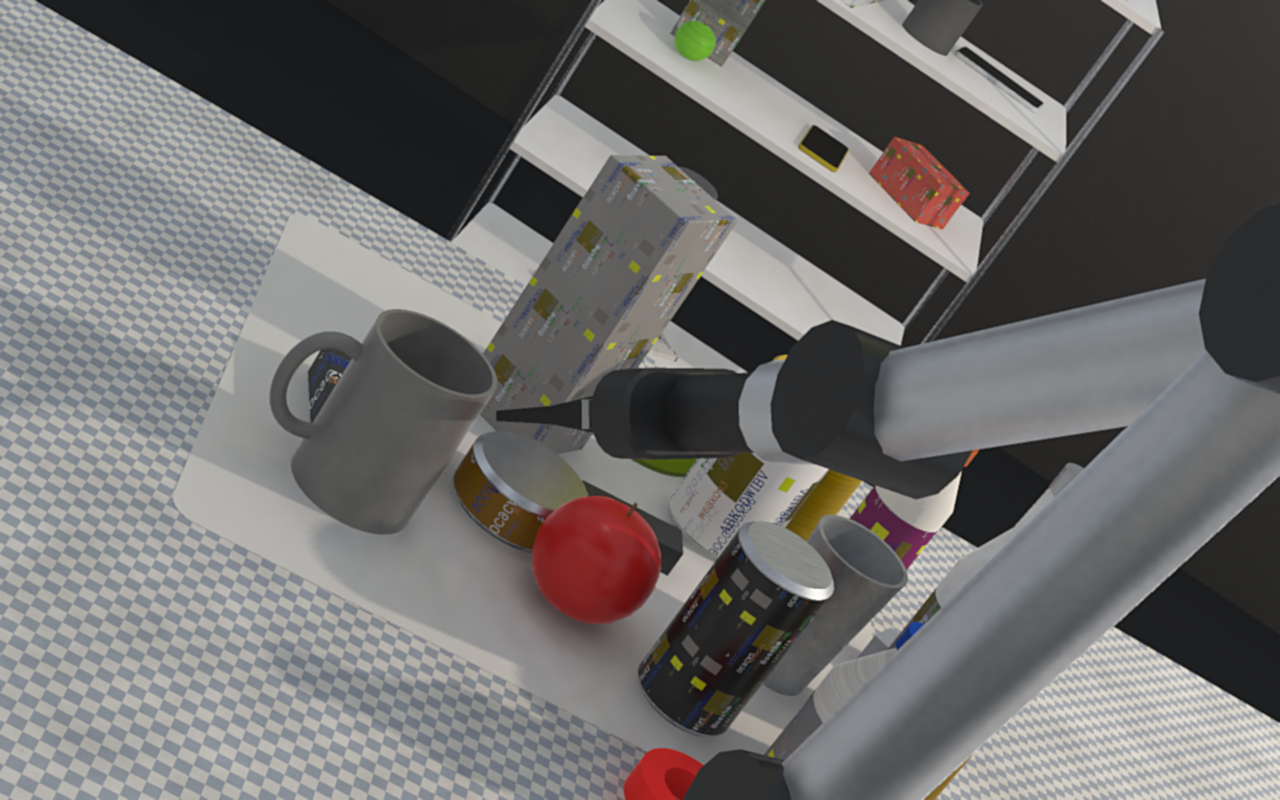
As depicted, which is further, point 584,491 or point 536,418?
point 584,491

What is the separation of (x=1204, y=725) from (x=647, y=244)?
26.30 inches

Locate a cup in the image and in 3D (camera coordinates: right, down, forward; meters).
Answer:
[846, 601], at (0.128, 0.125, 1.329)

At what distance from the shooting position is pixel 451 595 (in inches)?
49.24

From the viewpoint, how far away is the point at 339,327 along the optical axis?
1441 mm

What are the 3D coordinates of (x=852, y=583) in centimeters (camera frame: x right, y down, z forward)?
(13.1, 11.4, 132.2)

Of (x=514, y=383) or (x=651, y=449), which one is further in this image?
(x=514, y=383)

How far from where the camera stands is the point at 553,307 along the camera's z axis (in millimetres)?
1411

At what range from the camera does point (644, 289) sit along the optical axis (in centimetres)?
137.9

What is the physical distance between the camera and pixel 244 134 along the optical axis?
5.264 feet

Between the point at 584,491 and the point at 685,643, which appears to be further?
the point at 584,491

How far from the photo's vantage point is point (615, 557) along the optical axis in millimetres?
1264

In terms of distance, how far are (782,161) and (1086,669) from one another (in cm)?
304.2

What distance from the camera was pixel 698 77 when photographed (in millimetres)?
3231

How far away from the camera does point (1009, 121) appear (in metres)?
3.097

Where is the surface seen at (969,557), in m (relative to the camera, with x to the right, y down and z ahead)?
(0.204, 0.098, 1.325)

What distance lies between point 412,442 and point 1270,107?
11.579ft

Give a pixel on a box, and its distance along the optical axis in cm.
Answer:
[603, 290], 139.0 cm

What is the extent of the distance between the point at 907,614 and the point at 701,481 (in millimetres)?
216
